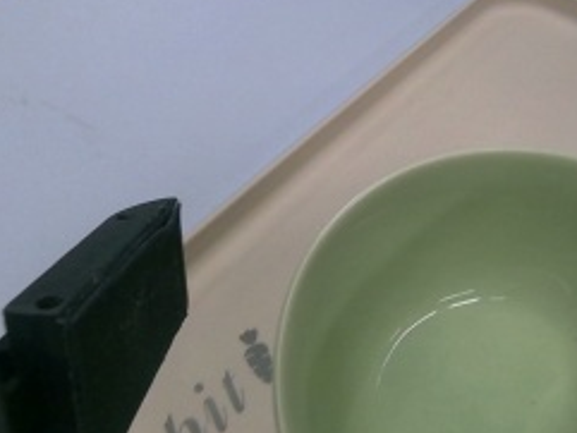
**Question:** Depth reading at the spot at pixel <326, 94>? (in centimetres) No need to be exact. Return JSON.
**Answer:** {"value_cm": 25}

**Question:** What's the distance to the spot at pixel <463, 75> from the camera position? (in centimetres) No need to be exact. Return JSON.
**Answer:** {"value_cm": 25}

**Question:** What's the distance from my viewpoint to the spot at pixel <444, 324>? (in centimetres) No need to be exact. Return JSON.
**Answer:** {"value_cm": 18}

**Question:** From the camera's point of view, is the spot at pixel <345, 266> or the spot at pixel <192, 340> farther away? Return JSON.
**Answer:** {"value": "spot at pixel <192, 340>"}

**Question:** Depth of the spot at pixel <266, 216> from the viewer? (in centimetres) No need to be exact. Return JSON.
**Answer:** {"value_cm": 21}

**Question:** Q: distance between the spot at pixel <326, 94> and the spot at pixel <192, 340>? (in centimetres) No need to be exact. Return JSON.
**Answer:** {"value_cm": 13}

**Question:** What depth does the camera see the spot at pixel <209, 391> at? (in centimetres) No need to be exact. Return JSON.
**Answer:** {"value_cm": 18}

